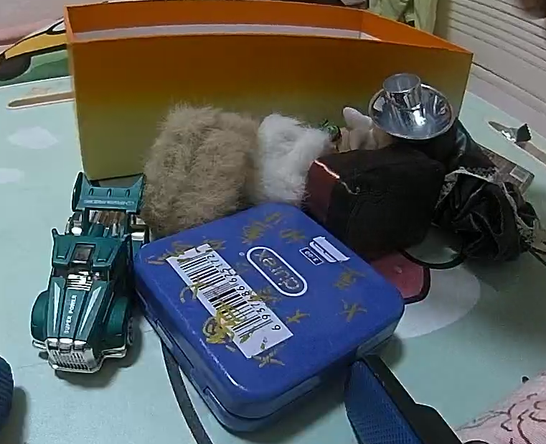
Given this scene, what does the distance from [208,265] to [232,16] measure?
23.1cm

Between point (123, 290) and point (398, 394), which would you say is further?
point (123, 290)

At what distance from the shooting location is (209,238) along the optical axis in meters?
0.137

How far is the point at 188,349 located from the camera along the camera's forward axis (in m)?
0.109

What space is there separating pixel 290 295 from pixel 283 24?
25.4 centimetres

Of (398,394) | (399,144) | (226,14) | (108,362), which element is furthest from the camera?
(226,14)

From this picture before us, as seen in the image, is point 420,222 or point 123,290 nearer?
point 123,290

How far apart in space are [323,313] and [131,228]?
67 mm

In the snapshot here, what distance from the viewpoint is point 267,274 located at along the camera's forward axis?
0.418 feet

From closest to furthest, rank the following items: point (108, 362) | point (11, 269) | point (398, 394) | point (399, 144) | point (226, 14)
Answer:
point (398, 394)
point (108, 362)
point (11, 269)
point (399, 144)
point (226, 14)

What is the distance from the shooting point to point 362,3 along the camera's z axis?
1.305 m

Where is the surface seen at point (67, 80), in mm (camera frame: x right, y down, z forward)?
(-159, -116, 313)

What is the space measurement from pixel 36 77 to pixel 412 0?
1147mm

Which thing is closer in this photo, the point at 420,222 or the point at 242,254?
the point at 242,254

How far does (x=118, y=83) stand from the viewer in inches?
6.61

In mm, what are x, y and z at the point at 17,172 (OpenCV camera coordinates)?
(-127, -26, 195)

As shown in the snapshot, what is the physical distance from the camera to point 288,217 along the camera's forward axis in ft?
0.496

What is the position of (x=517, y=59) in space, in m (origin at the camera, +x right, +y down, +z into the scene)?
(0.660, -0.414, 0.970)

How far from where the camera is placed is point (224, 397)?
9.9 cm

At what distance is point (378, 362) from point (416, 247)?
0.089 metres

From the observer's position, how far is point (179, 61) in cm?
17.4

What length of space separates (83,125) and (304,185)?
96mm

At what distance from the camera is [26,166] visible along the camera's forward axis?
202 mm
